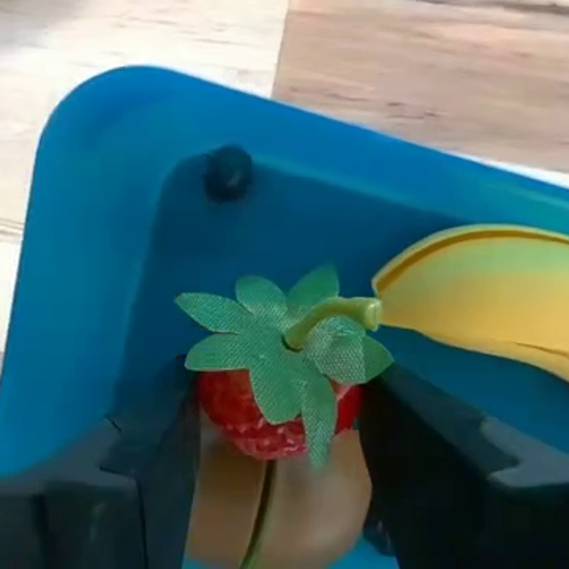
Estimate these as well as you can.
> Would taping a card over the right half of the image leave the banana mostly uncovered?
No.
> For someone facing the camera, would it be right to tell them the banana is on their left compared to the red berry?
Yes.
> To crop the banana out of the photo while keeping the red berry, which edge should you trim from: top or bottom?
Top.
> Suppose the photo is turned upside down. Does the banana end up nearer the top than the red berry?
No.
